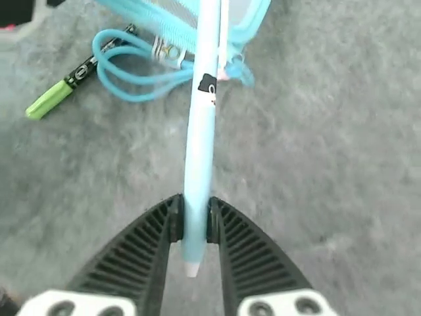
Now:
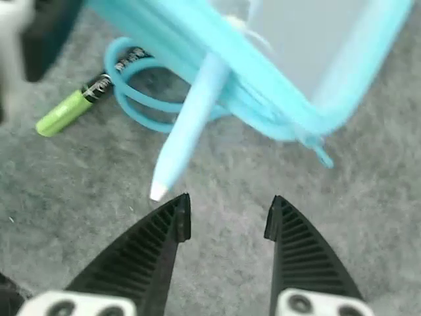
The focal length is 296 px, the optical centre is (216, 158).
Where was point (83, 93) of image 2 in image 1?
[65, 80]
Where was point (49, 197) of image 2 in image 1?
[30, 179]
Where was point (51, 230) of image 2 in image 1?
[31, 211]
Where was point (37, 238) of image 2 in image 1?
[17, 222]
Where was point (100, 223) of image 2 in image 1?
[76, 199]
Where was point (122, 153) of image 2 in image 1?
[96, 131]
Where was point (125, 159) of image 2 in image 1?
[99, 136]
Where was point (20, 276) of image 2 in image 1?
out of view
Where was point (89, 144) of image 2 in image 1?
[68, 126]
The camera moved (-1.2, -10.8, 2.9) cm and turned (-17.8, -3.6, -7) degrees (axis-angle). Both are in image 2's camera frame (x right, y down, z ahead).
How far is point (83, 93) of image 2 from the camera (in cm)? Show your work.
In image 1: (65, 80)
Lens distortion: small
Corrected for the turn = (65, 80) rotated by (17.8, 3.6, 7) degrees = (84, -47)
Parallax in y = -47 − 93 = -140 px
Pixels from centre = -47 − 158 = -205 px
Depth = (focal length × move down − pixels from centre × move ahead) / parallax = (296 × (-10.8) − (-205) × 2.9) / (-140) = (-3196.8 − (-594.5)) / (-140) = -2602.3 / (-140) = 18.6 cm
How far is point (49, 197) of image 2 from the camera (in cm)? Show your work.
In image 1: (30, 179)
Lens distortion: small
Corrected for the turn = (30, 179) rotated by (17.8, 3.6, 7) degrees = (53, 65)
Parallax in y = 65 − 197 = -132 px
Pixels from centre = 65 − 158 = -93 px
Depth = (focal length × move down − pixels from centre × move ahead) / parallax = (296 × (-10.8) − (-93) × 2.9) / (-132) = (-3196.8 − (-269.7)) / (-132) = -2927.1 / (-132) = 22.2 cm
